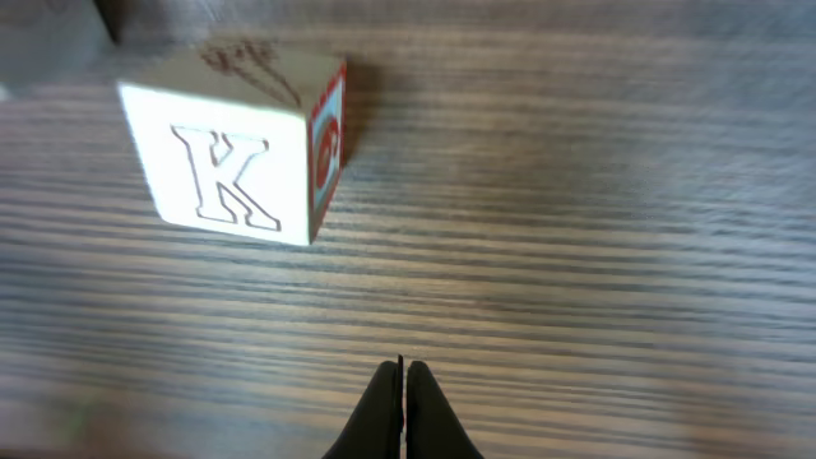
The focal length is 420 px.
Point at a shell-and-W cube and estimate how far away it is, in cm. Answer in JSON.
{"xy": [233, 109], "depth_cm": 6.4}
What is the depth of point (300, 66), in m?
0.08
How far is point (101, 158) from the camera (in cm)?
10.9
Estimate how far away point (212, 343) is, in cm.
16.0
